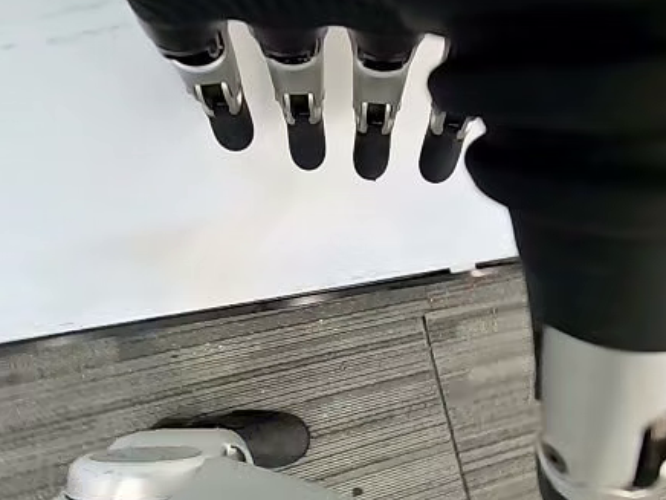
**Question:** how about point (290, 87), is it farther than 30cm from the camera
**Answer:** no

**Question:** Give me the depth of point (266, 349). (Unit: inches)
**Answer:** approx. 22.1in

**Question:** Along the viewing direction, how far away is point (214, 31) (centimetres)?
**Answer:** approx. 10.9cm

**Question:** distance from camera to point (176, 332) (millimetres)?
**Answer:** approx. 543mm

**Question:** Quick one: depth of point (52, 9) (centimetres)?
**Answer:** approx. 14.3cm

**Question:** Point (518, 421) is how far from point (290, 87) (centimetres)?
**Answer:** approx. 59.9cm

